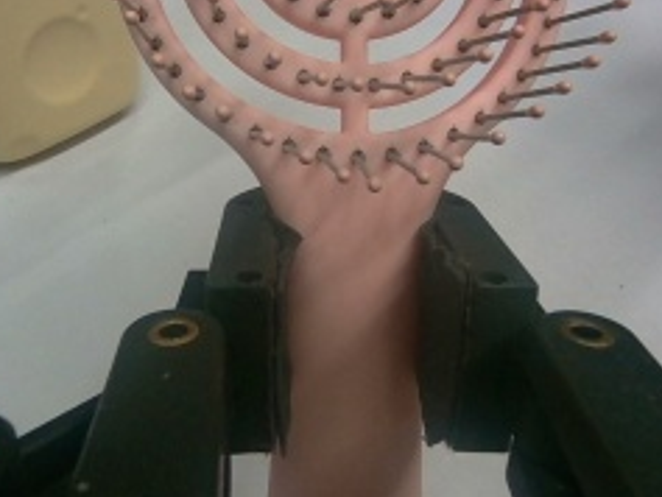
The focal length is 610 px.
the surface at column 29, row 233 depth (from camera): 21.5 cm
distance the surface at column 115, row 110 to the surface at column 297, row 395: 19.7 cm
distance from camera to the surface at column 453, row 40: 8.2 cm
which farther the surface at column 12, row 199 or the surface at column 336, row 305: the surface at column 12, row 199
the surface at column 115, row 110 depth value: 25.0 cm
